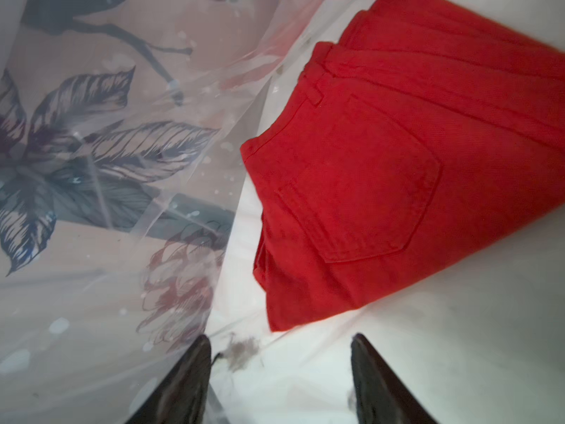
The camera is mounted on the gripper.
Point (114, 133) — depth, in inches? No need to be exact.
15 in
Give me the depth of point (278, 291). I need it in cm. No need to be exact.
25 cm
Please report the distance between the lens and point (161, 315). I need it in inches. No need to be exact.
18 in
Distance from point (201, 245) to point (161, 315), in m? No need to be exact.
0.14 m
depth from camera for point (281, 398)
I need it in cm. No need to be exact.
25 cm
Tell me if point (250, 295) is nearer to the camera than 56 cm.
Yep
